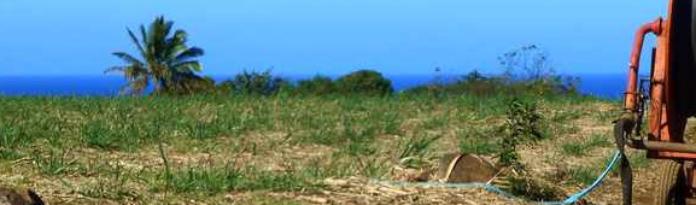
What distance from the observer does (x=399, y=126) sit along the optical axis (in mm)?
20588

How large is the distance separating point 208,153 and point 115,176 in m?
3.45

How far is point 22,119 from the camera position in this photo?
18.0 meters

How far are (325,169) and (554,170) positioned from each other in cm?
335

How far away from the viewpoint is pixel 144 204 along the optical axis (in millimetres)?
9414

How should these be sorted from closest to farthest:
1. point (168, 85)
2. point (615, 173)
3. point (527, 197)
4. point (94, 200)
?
point (94, 200) < point (527, 197) < point (615, 173) < point (168, 85)

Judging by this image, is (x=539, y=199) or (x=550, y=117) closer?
(x=539, y=199)

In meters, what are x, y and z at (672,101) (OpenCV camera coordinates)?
(2.39, 0.00, 10.24)

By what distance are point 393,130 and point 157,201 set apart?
33.0 feet

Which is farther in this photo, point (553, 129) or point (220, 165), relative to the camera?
point (553, 129)

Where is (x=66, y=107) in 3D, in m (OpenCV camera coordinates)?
(-4.32, 0.08, 21.37)

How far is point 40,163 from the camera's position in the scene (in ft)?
37.8

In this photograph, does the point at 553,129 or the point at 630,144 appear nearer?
the point at 630,144

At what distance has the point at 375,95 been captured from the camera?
3152cm

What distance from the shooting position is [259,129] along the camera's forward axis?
59.6 feet

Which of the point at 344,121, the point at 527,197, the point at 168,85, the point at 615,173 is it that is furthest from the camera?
the point at 168,85

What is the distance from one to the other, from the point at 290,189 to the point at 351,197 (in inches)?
19.8

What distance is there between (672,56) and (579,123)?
13.3m

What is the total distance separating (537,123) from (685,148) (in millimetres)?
11459

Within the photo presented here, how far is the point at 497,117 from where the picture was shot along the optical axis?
23061mm

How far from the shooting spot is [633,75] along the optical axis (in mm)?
10247

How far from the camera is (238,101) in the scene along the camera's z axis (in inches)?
958

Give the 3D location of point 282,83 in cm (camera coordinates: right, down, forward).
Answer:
(-249, -71, 5305)
